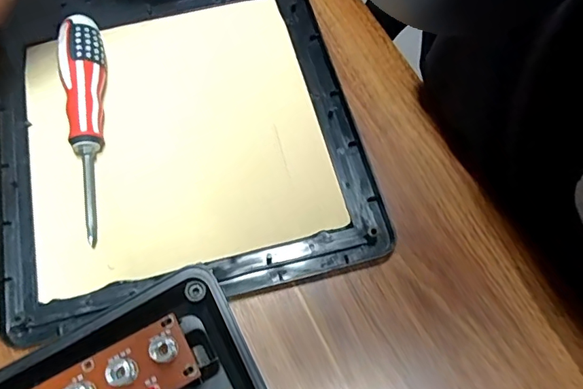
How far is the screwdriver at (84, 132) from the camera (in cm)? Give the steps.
Edges: (88, 17), (88, 241)
Actual size across the view ≈ 17.1 cm
Apparent size = 241 − 17 = 224 px
Focal length ≈ 480 px
Depth = focal length × actual size / apparent size = 480 × 17.1 / 224 = 36.6 cm
